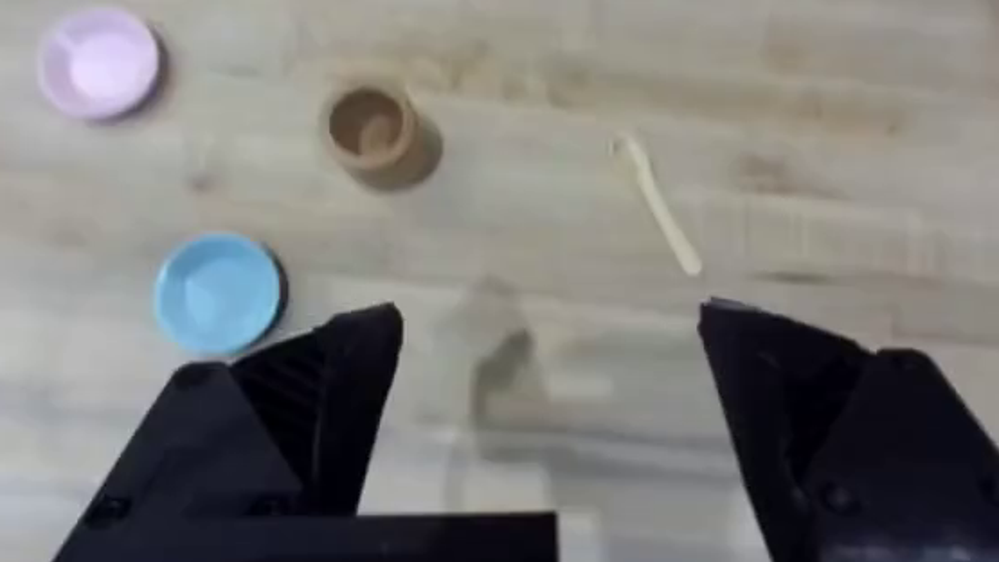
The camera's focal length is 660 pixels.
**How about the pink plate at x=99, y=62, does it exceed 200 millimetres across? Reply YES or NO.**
NO

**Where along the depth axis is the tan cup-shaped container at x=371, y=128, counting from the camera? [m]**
0.437 metres or so.

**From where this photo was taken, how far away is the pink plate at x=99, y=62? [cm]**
About 44.8 centimetres from the camera.

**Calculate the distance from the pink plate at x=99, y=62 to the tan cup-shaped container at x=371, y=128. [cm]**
I'd say 19.5 centimetres.

